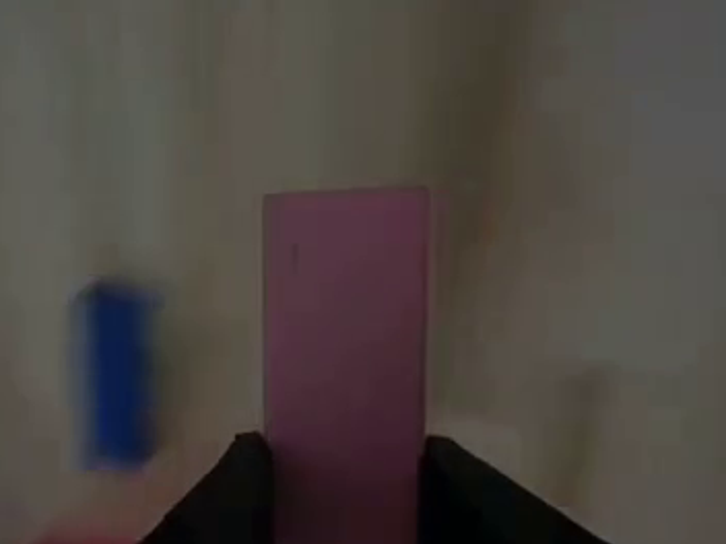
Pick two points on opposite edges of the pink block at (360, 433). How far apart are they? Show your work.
True size ≈ 2.3 cm
Opposite edges: (267, 433), (423, 433)
Size in pixels = 423 - 267 = 156 px
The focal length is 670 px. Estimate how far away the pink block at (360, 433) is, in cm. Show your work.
Distance = focal length * true size / size in pixels = 670 * 2.3 / 156 = 9.9 cm
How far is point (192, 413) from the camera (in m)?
0.275
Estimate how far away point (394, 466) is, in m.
0.098
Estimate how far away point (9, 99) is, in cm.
25.0
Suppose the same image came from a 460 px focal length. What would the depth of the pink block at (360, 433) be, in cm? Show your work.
Distance = focal length * true size / size in pixels = 460 * 2.3 / 156 = 6.8 cm
